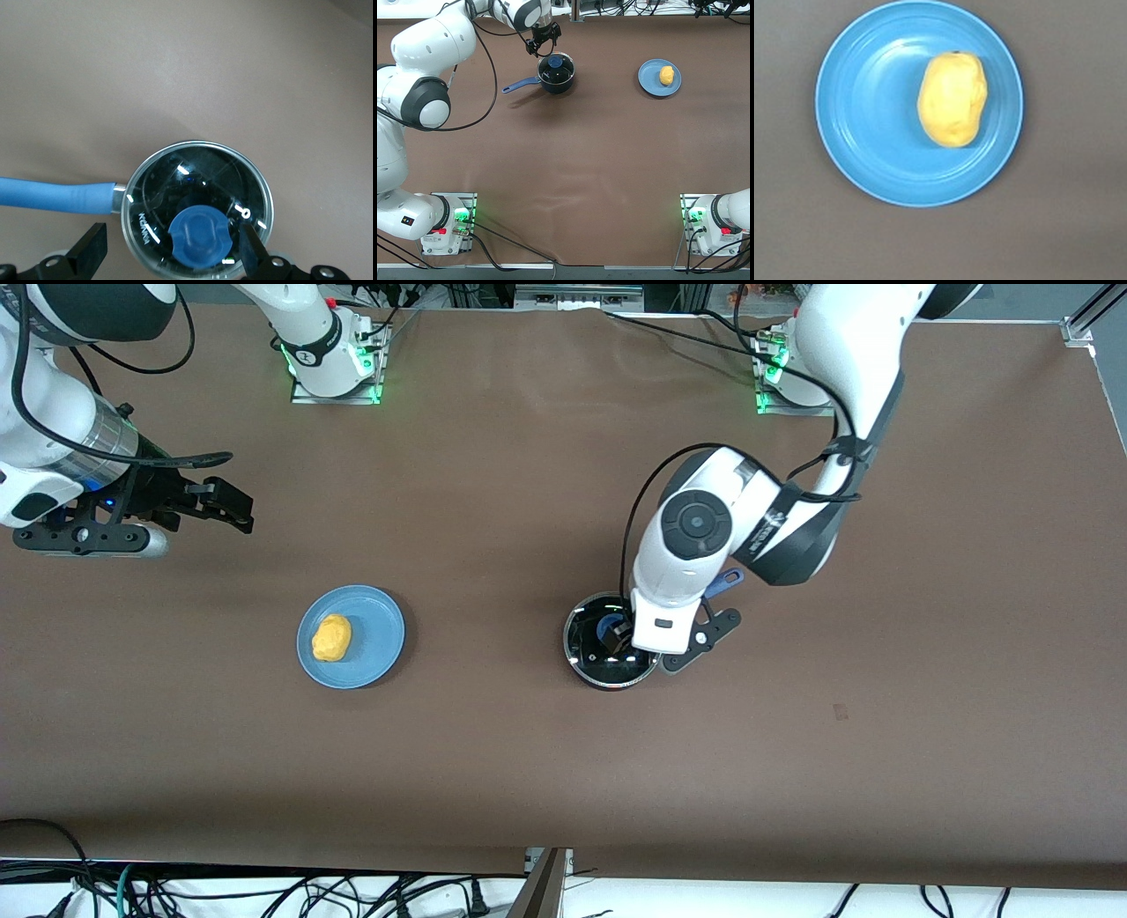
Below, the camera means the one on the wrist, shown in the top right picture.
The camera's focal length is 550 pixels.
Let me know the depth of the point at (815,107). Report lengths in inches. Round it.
It's roughly 21 in from the lens.
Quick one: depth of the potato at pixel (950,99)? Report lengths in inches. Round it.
I'd estimate 19 in.
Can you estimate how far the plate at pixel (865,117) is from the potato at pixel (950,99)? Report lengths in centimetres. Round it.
Just about 10 cm.
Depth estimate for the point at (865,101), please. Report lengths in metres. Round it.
I'd say 0.54 m.
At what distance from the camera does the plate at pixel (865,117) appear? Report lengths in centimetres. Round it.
It's 54 cm away.
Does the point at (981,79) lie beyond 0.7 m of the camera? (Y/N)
N
